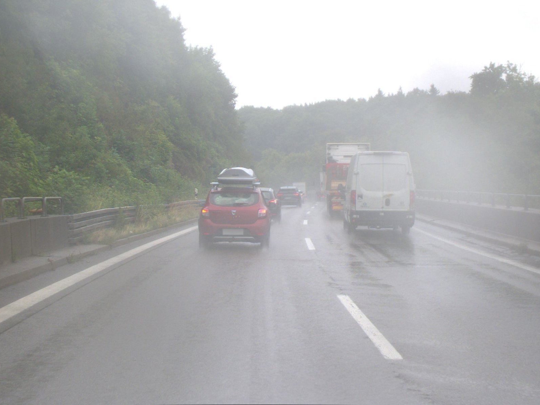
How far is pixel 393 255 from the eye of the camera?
34.4 meters

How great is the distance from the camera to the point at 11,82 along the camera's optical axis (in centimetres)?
4251

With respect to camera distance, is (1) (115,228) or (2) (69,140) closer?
(1) (115,228)

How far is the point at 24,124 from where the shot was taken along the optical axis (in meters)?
40.1

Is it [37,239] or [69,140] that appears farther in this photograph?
[69,140]

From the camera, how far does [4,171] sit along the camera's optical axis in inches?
1338

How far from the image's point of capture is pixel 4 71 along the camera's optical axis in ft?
139

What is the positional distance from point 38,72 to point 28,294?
118ft

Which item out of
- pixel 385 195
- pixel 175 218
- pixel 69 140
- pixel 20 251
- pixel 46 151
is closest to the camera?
pixel 20 251

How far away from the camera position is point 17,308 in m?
13.7

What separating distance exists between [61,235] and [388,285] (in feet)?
42.4

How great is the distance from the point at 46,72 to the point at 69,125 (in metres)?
2.83

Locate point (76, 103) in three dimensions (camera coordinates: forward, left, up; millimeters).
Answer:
(51508, 8628, 4389)

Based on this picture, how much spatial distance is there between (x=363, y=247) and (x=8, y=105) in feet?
51.0

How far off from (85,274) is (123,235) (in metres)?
8.37

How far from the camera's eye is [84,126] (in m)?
54.0

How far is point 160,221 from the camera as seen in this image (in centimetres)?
3691

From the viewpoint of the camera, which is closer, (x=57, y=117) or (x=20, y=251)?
(x=20, y=251)

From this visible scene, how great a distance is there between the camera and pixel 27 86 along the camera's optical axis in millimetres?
42839

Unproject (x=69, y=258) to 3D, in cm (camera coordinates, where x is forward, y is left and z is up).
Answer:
(2133, 371, -103)

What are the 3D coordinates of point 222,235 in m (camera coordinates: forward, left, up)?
(26.64, 1.10, -0.75)

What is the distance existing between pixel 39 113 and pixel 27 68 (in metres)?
2.16

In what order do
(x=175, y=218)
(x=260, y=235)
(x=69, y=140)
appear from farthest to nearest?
(x=69, y=140) > (x=175, y=218) > (x=260, y=235)
